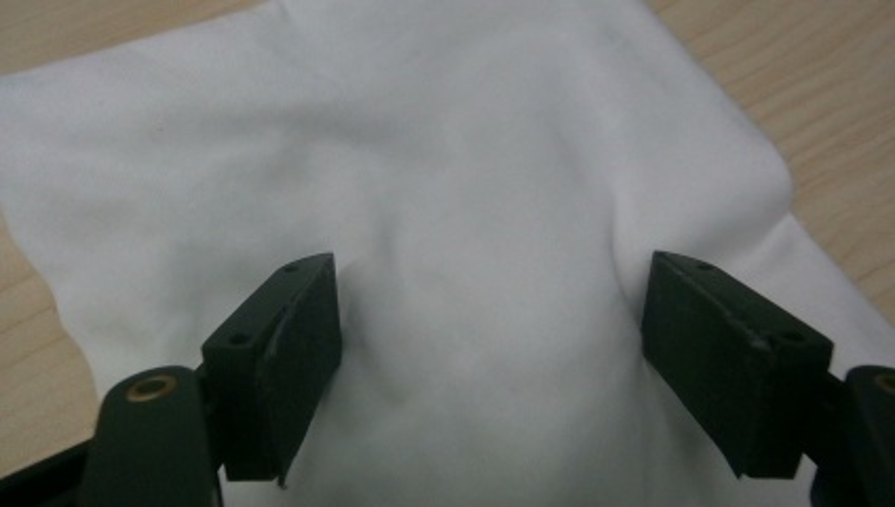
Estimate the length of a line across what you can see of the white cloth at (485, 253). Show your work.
Actual size ≈ 19.8 cm
Edges: (28, 253), (822, 253)
Apparent size = 822 - 28 = 794 px
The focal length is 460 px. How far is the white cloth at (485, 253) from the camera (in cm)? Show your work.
Distance = focal length × actual size / apparent size = 460 × 19.8 / 794 = 11.5 cm
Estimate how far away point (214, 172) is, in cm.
11.6
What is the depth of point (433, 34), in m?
0.13
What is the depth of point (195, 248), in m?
0.11
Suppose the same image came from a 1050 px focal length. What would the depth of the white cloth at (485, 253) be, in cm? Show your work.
Distance = focal length × actual size / apparent size = 1050 × 19.8 / 794 = 26.2 cm
